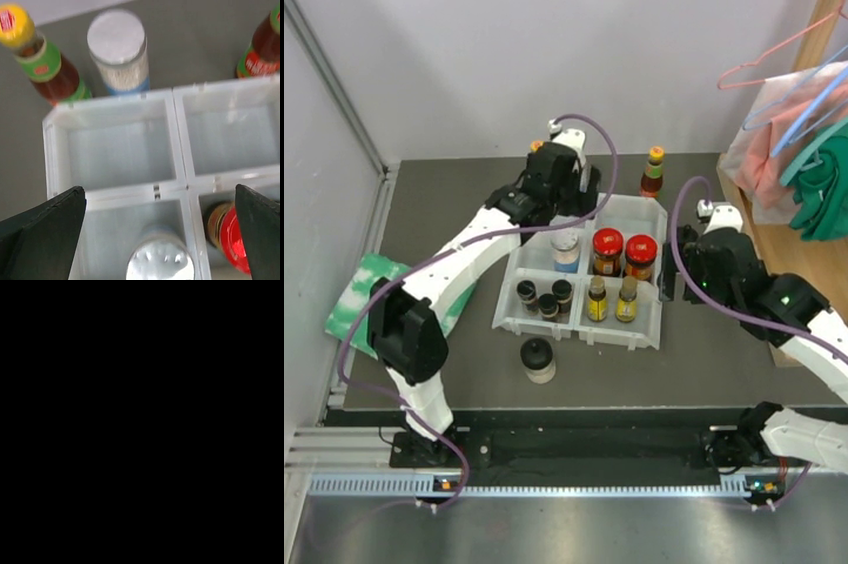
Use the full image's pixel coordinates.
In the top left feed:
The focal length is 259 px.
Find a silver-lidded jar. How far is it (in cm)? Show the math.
Location: (160, 278)
Edge pixels: (126, 272), (194, 272)
Size in pixels = 194 - 126 = 68 px
Physical size ≈ 5.5 cm
Depth = focal length × physical size / size in pixels = 259 × 5.5 / 68 = 20.9 cm
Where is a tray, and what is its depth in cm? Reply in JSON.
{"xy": [173, 141], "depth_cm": 30.3}
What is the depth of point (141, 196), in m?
0.293
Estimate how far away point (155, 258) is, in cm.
21.0
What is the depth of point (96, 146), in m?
0.381
